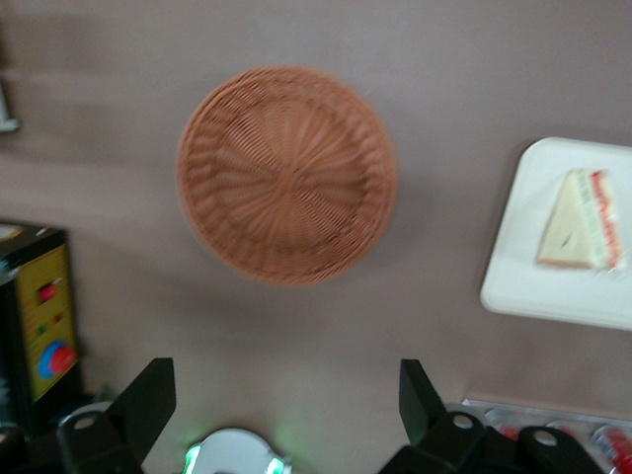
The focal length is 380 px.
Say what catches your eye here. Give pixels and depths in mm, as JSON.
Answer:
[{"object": "wedge", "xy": [581, 222], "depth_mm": 555}]

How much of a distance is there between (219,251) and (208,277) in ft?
0.320

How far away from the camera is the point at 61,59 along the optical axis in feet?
1.735

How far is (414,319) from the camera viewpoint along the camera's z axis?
0.629 meters

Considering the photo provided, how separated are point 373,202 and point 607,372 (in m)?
0.505

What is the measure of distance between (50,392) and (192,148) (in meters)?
0.473

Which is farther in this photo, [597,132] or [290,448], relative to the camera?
[290,448]

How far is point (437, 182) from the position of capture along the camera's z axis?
55.1cm

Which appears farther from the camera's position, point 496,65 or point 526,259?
point 526,259

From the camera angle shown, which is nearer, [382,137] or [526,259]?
[382,137]

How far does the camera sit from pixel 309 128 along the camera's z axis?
0.525 m

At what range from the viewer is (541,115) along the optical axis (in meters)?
0.511

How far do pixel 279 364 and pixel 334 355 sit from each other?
99 mm

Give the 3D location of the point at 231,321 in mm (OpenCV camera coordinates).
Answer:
(-149, 135, 654)

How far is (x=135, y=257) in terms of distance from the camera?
625 mm

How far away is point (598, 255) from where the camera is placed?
0.570 m

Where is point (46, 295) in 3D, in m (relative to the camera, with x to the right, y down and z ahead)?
(-0.415, 0.082, 0.580)

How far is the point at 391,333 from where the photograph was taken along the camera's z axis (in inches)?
25.23
